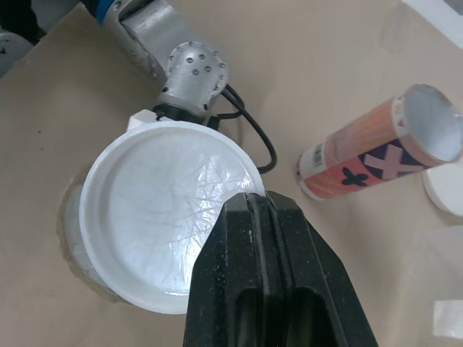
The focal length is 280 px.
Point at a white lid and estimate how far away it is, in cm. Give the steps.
Position in the image: (158, 187)
Opposite edges: (108, 285), (211, 130)
Size in the image = sqrt((211 - 108)**2 + (285 - 130)**2) = 186 px
Actual size ~ 6.7 cm
Depth = focal length * actual size / size in the image = 280 * 6.7 / 186 = 10.1 cm
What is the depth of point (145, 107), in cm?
28.6
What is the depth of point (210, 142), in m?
0.110
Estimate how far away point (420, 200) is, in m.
0.404
